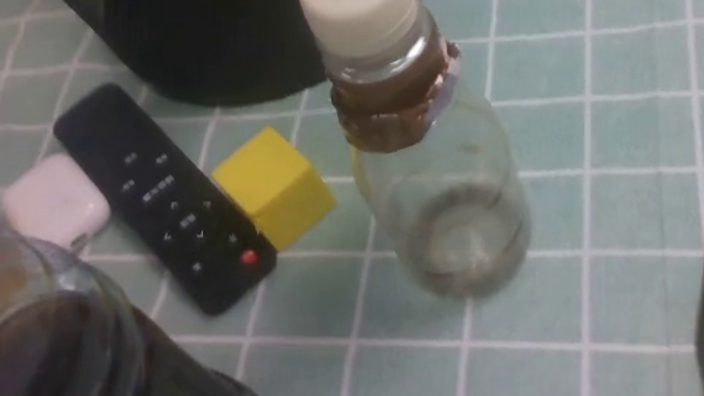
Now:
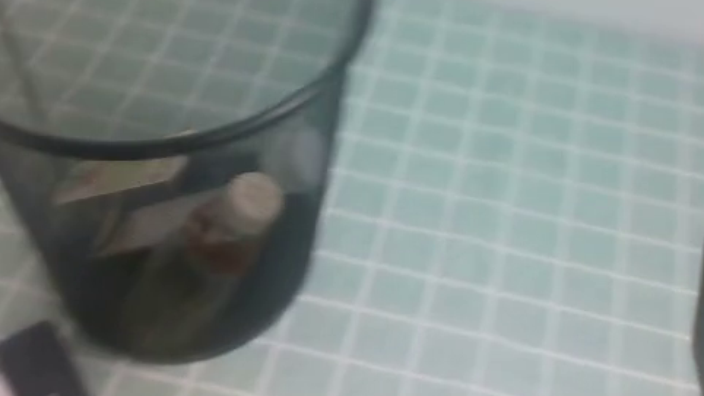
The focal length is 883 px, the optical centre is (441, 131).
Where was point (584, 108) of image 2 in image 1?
out of view
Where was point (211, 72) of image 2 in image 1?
out of view
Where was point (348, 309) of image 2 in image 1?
out of view
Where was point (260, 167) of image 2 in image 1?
out of view
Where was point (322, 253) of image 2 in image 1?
out of view
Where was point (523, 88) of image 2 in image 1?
out of view
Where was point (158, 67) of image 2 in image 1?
out of view
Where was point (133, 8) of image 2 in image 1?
out of view
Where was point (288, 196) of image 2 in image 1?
out of view
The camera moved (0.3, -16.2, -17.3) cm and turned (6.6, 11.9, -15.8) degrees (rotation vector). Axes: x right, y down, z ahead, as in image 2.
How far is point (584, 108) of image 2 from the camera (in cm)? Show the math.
Same point in image 1: out of view, so can't triangulate
Depth by eye ~ 81.4 cm
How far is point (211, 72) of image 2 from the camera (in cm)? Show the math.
Same point in image 1: out of view, so can't triangulate
Depth by eye ~ 60.9 cm
